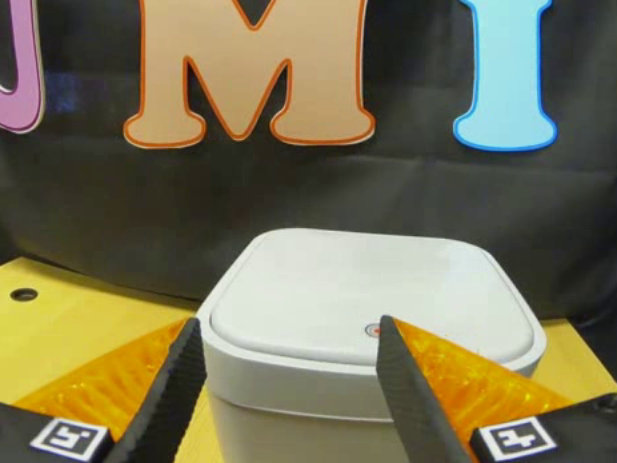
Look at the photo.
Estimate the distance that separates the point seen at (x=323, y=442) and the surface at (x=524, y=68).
572 mm
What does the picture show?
A robot gripper's view of a white, rounded container on a yellow table in front of a black backdrop with letters on it.
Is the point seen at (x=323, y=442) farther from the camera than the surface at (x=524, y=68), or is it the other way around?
the surface at (x=524, y=68)
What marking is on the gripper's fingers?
Black and white square tags
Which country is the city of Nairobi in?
Nairobi is in Kenya.
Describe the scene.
A white container with rounded corners sits on a yellow wooden surface, between two gripper fingers with orange parts. Behind it hangs a dark backdrop with large colourful letters, including an M and an I.
